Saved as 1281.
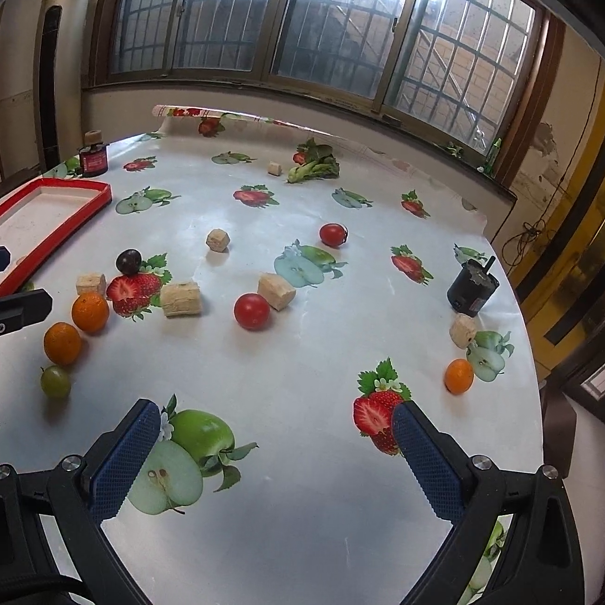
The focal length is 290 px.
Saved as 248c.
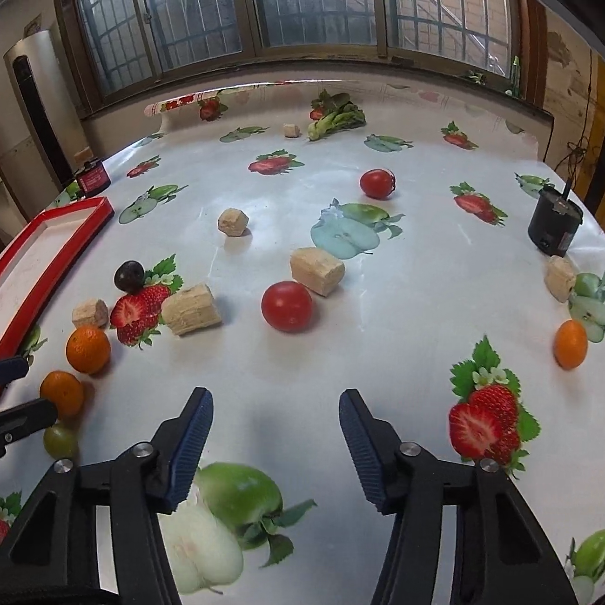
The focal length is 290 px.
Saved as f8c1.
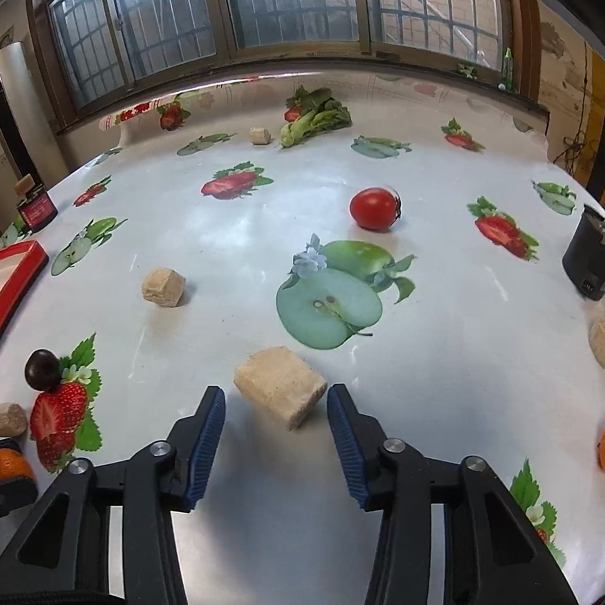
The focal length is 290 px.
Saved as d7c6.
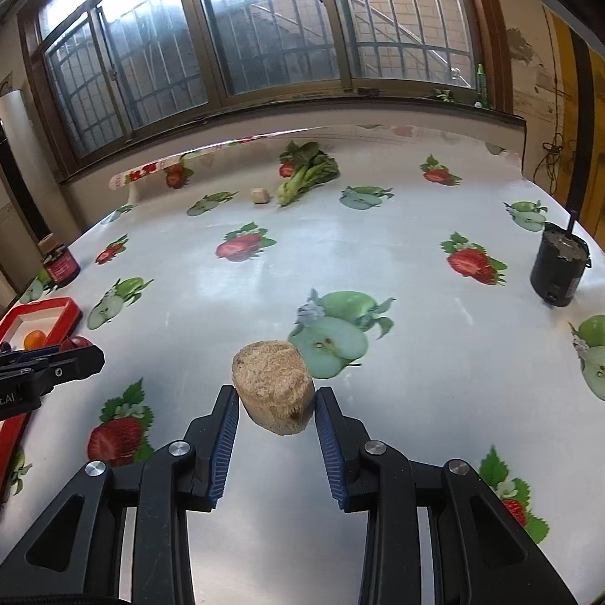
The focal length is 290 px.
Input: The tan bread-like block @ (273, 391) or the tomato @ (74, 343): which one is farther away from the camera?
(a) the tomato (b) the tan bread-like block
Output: a
